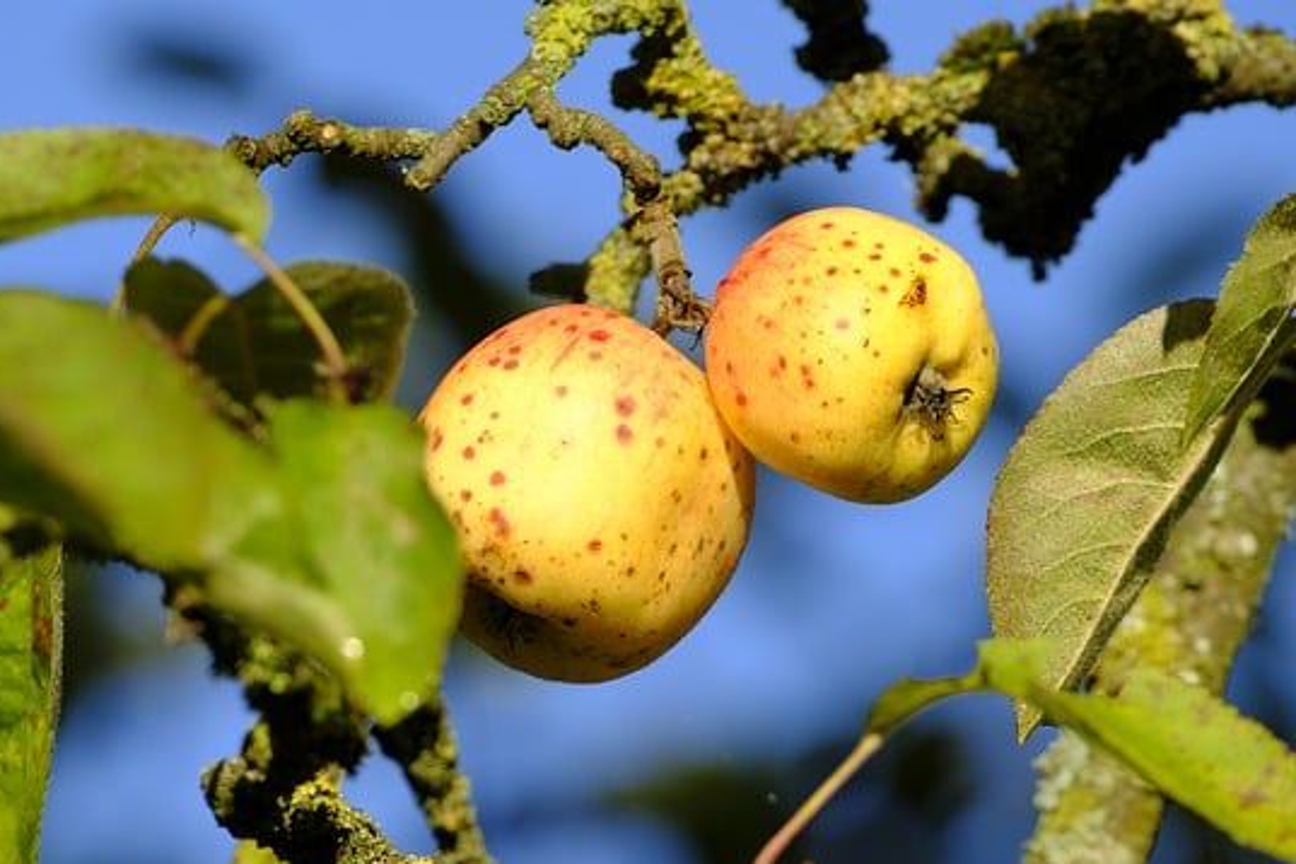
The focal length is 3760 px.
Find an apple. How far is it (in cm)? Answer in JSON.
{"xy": [587, 493], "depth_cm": 61.9}
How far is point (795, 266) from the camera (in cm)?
64.4
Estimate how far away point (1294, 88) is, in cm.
73.6
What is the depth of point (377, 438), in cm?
48.0
